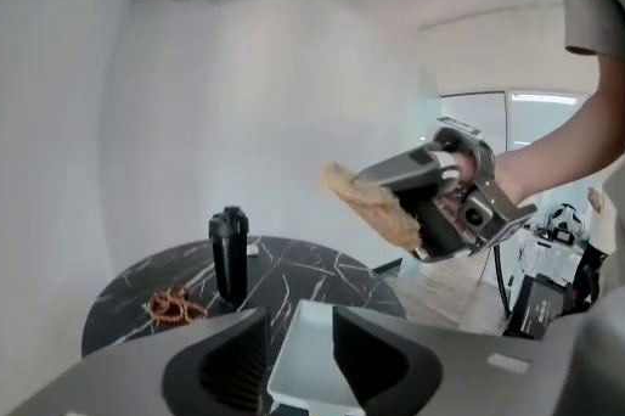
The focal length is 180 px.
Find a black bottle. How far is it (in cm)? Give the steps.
Position in the image: (227, 253)
Edge pixels: (213, 257), (247, 257)
Apparent span = 247 - 213 = 34 px
True span ≈ 7.5 cm
Distance = focal length × true span / apparent span = 180 × 7.5 / 34 = 39.7 cm
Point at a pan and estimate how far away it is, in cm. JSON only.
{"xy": [308, 366], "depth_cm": 24.5}
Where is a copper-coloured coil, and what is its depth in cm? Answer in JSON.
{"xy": [174, 304], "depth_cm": 34.4}
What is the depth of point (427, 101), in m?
1.69
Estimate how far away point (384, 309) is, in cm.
38.4
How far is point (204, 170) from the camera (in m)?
0.86
